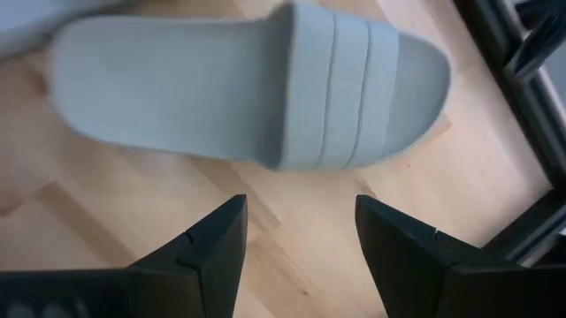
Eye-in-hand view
The TCP must translate sideways to align with the angled grey slide, by 2.1 centimetres to the left.
The TCP, moving up or down in the tool frame to center on the angled grey slide, needs to go 2.6 centimetres up.
Relative to the camera, the angled grey slide sits at a depth of 18.8 centimetres.
